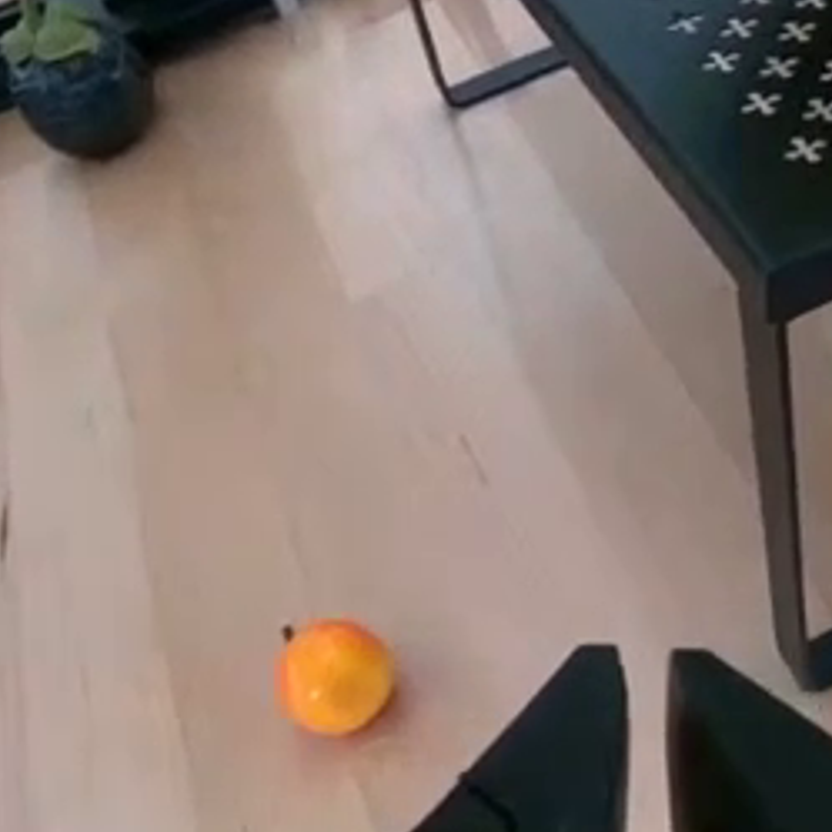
Would you mind estimating how wide the orange-yellow fruit located at <335, 656> is? Answer in cm.
Answer: 3.1 cm wide.
please estimate depth for the orange-yellow fruit located at <335, 656>
Answer in cm.
Answer: Looks like 29.7 cm.
